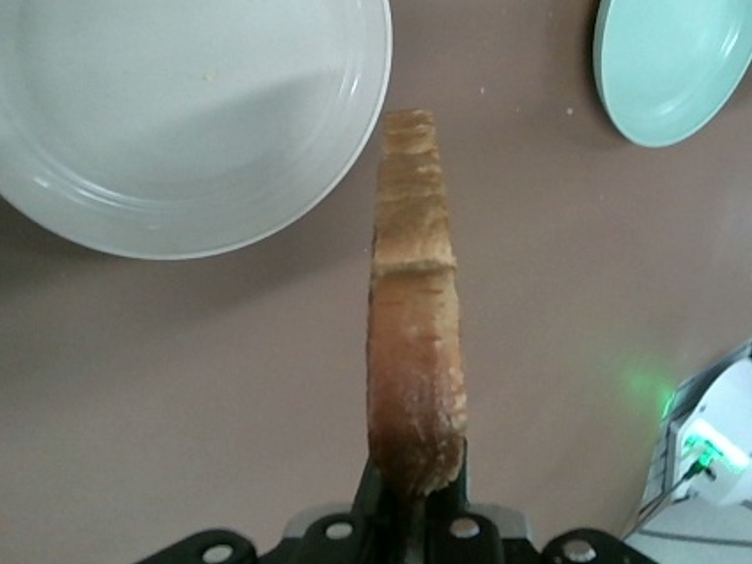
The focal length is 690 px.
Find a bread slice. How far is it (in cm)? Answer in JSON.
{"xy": [416, 393], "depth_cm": 12.2}
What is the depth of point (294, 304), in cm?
43.8
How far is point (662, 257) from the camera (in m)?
0.699
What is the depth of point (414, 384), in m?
0.123
